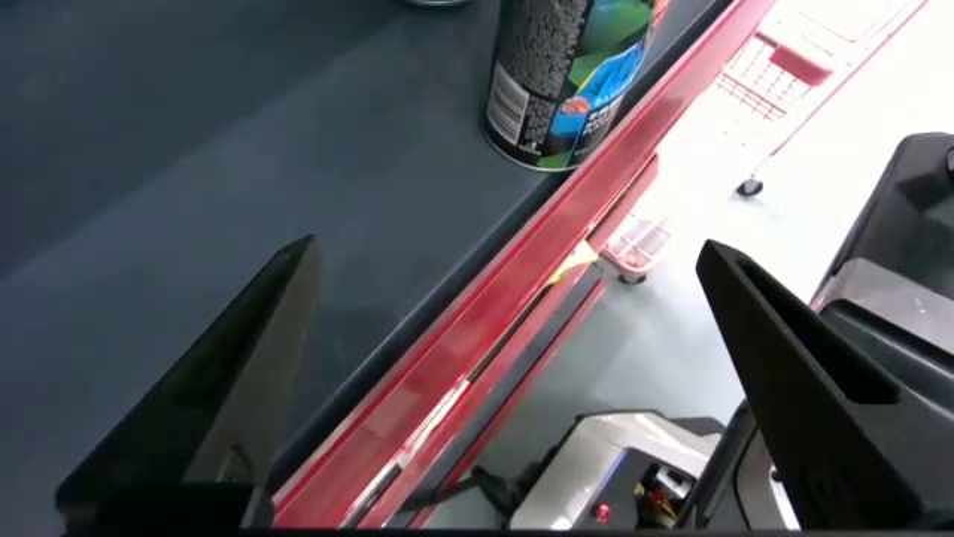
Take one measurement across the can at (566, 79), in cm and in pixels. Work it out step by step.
Physical span ~ 6.3 cm
Opposite edges: (492, 67), (628, 89)
Span in pixels = sqrt((628 - 492)**2 + (89 - 67)**2) = 138 px
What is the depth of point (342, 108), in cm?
25.3
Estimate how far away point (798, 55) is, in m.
0.638
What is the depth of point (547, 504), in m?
0.910
